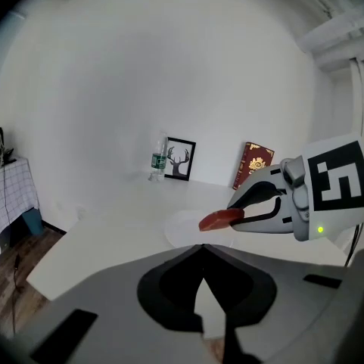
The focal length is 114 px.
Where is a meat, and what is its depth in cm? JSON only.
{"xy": [218, 217], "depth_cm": 16.4}
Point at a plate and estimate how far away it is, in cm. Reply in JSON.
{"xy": [180, 228], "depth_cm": 25.6}
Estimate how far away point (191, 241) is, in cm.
22.4
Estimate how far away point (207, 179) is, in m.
0.633
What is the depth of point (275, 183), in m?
0.143
